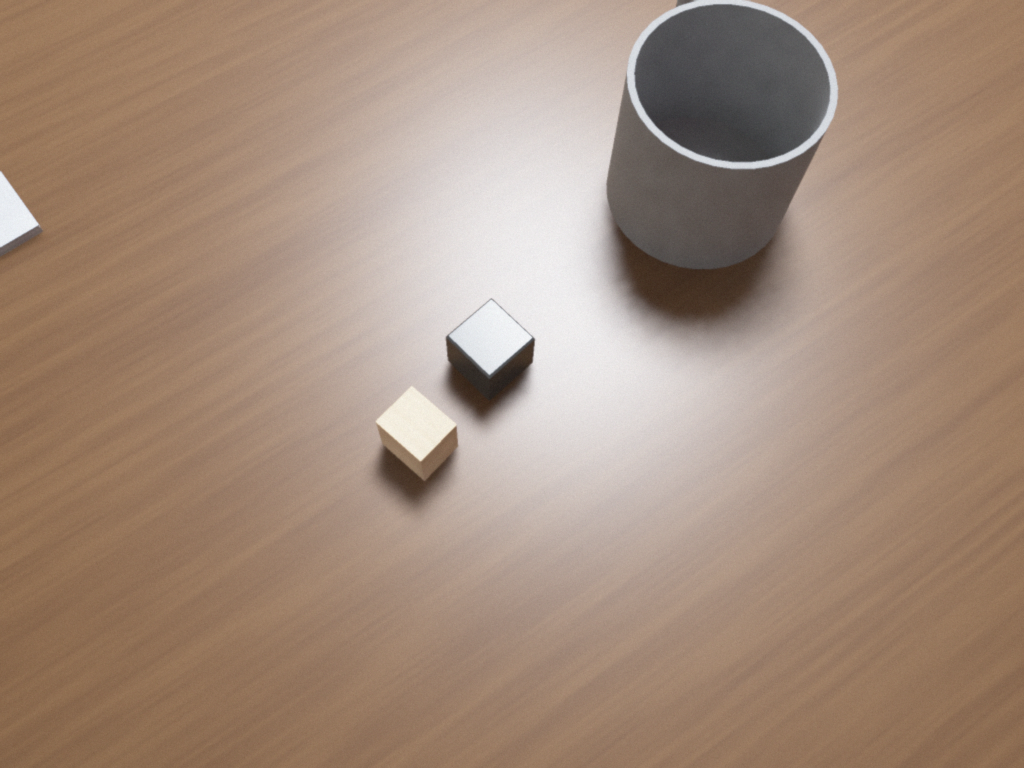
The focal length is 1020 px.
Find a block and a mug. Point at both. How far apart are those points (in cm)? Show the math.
Block: pixel (490, 349), depth ≈ 43.8 cm
Mug: pixel (722, 111), depth ≈ 50.8 cm
Gap in the image plane ≈ 16.6 cm
Depth gap = 50.8 - 43.8 = 7.0 cm
Total distance = sqrt(gap in the image plane^2 + depth gap^2) = sqrt(16.6^2 + 7.0^2) = 18.0 cm
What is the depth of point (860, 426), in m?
0.458
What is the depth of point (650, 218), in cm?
46.5
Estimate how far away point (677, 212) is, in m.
0.449
